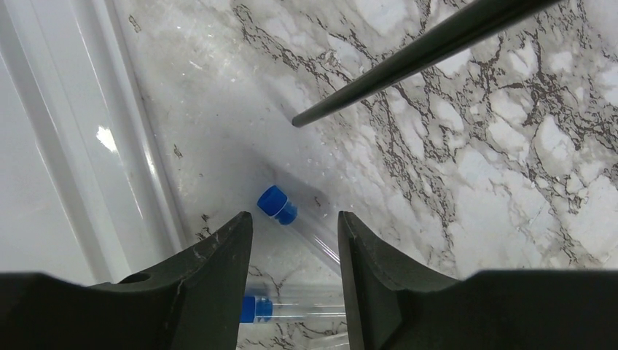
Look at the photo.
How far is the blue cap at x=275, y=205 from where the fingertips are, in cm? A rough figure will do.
Something like 1cm.
